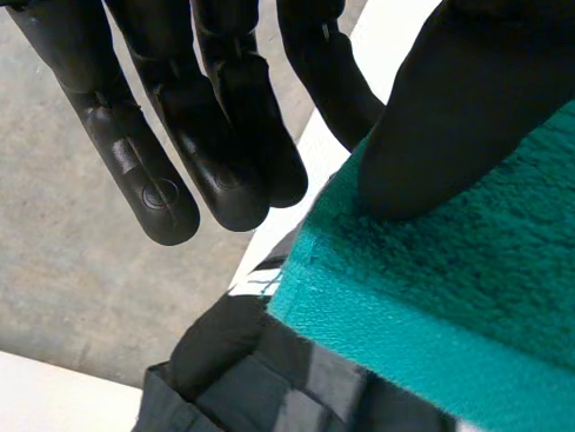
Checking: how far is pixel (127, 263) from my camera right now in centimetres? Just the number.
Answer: 58.0
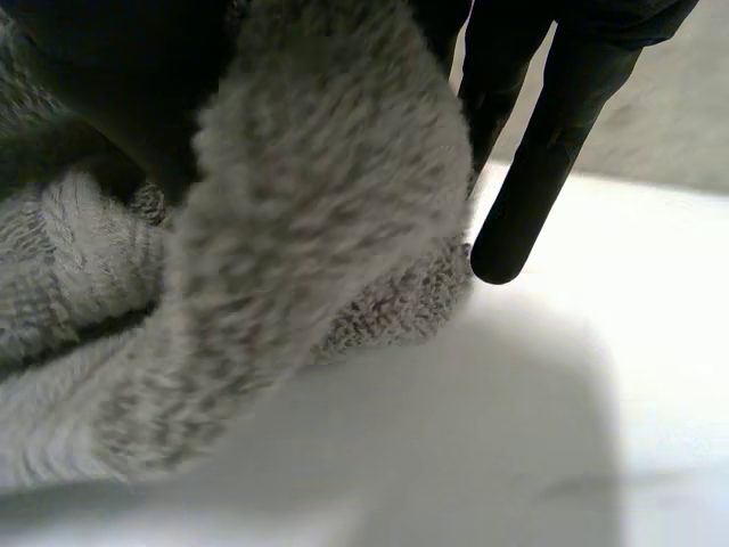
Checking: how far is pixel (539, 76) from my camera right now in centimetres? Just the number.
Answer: 53.2
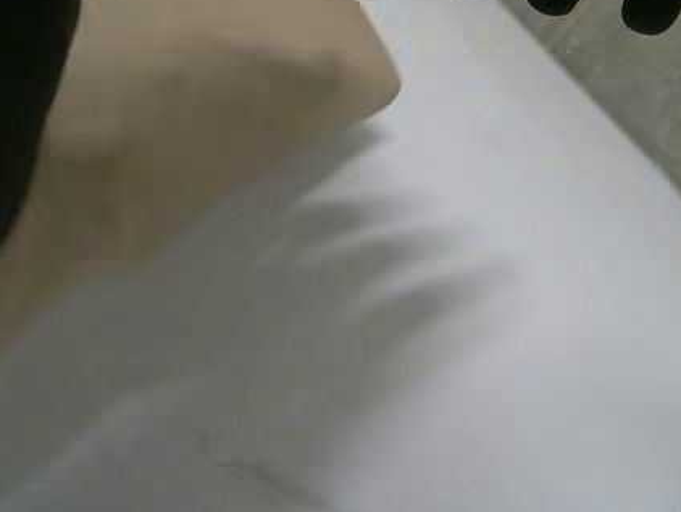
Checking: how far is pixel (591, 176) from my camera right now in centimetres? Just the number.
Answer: 44.4
